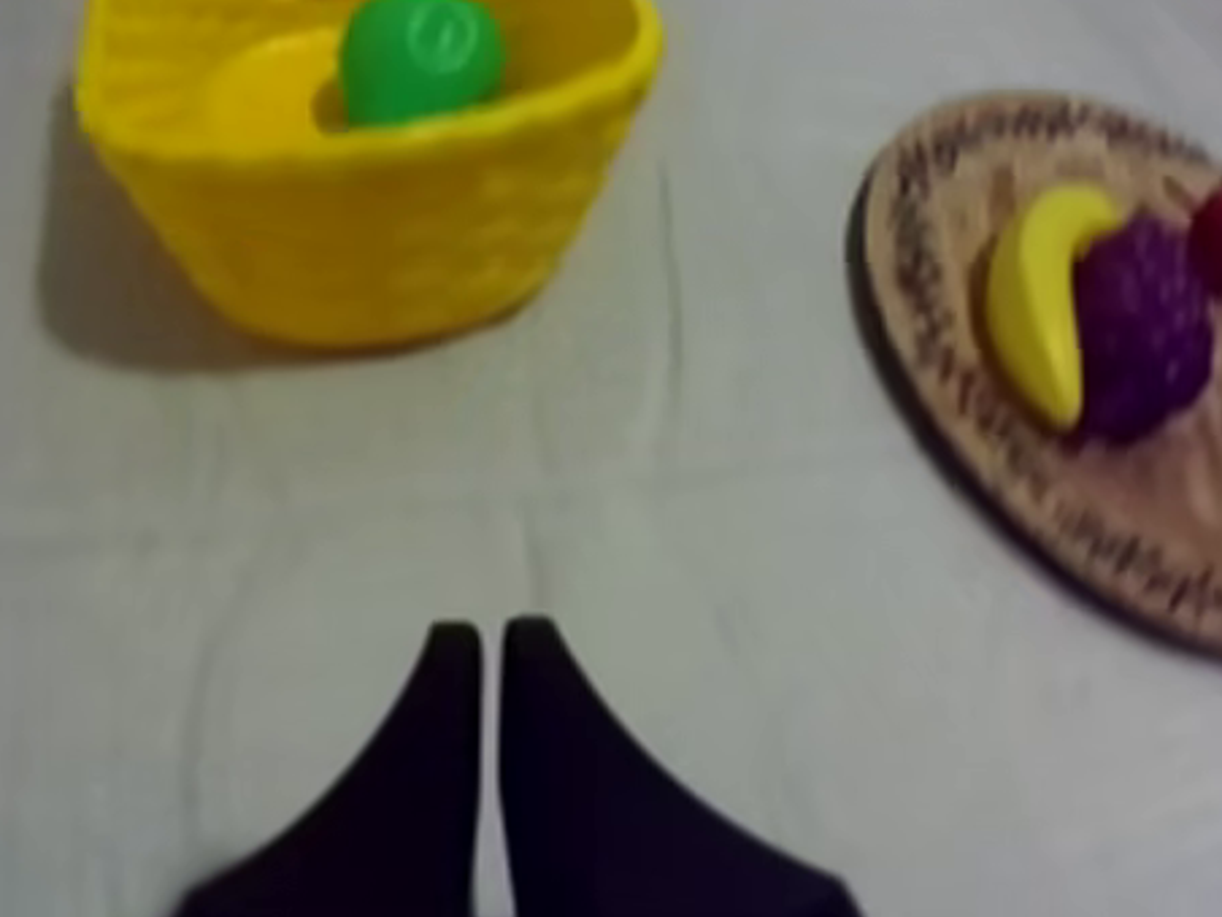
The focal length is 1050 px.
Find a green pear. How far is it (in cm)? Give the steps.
Pixel: (423, 50)
Edges: (338, 67), (500, 32)
Size in pixels = sqrt((500 - 338)^2 + (67 - 32)^2) = 166 px
Real size: about 6.8 cm
Distance from the camera = focal length * real size / size in pixels = 1050 * 6.8 / 166 = 43.0 cm
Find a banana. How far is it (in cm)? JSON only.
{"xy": [1034, 309], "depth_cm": 35.5}
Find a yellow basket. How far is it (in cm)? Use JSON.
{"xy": [352, 242], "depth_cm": 31.6}
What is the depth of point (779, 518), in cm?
34.6
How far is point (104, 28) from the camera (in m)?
0.33
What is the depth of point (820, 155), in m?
0.46
